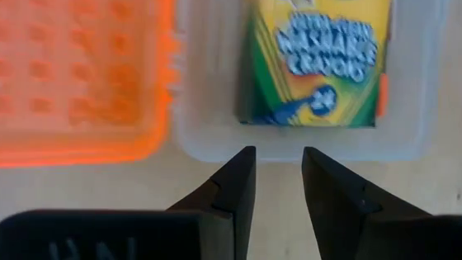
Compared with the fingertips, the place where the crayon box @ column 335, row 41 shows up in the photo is higher.
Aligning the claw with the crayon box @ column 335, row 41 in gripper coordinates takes 27 millimeters right and 45 millimeters up.
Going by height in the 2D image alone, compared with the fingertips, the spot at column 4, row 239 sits lower.
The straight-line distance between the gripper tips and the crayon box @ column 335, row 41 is 62 millimeters.
